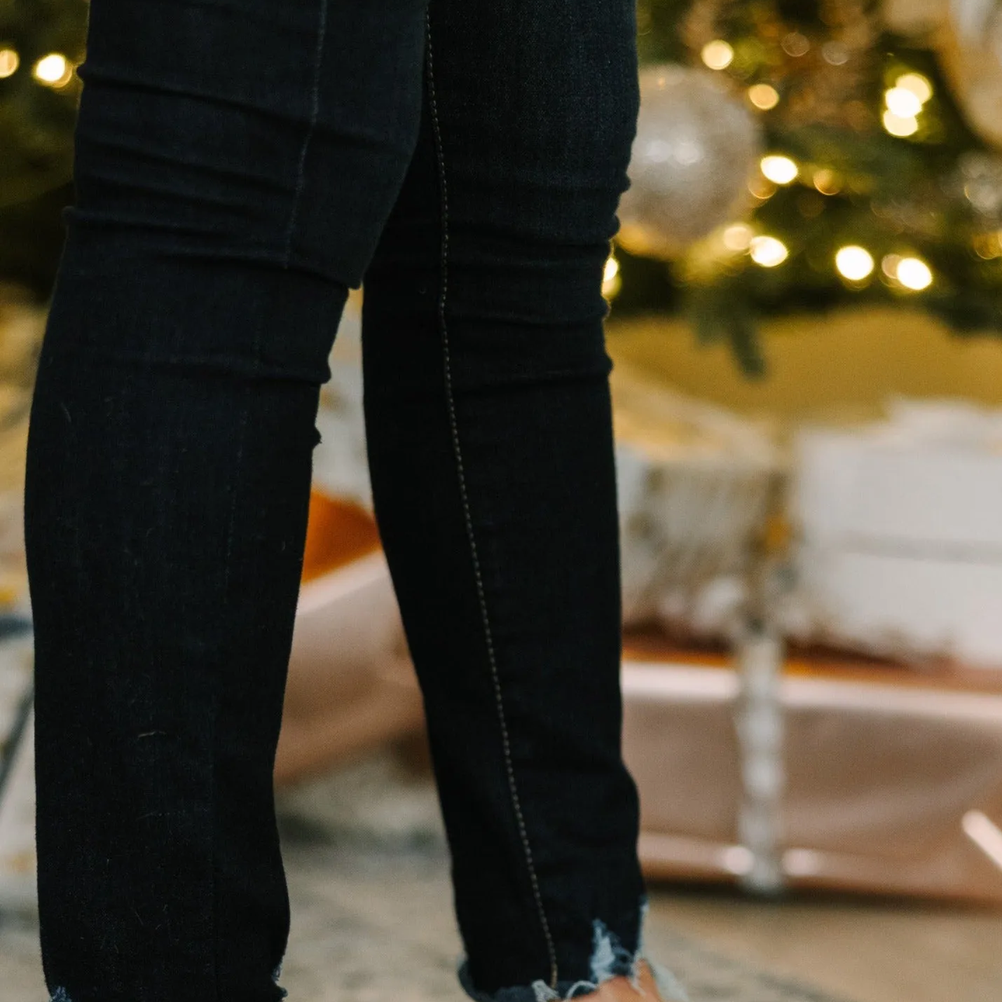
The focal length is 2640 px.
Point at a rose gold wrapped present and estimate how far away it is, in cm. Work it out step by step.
Location: (345, 649)
Edge pixels: (338, 764), (352, 506)
Size in pixels = √((352 − 338)² + (764 − 506)²) = 258 px
Actual size ≈ 17.0 cm
Distance from the camera = focal length × actual size ÷ size in pixels = 2640 × 17.0 ÷ 258 = 174.0 cm
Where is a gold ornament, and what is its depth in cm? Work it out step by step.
Location: (687, 161)
Edge pixels: (663, 256), (707, 73)
Size in pixels = √((707 − 663)² + (256 − 73)²) = 188 px
Actual size ≈ 12.0 cm
Distance from the camera = focal length × actual size ÷ size in pixels = 2640 × 12.0 ÷ 188 = 168.5 cm
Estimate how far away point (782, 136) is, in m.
1.852
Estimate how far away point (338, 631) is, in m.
1.707
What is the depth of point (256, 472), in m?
0.989
